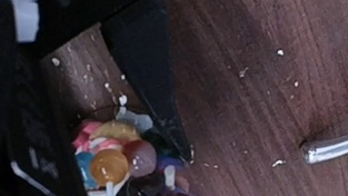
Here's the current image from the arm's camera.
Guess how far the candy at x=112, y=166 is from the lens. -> The candy at x=112, y=166 sits about 13.8 centimetres away.
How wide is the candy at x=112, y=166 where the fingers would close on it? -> Approximately 1.5 centimetres.
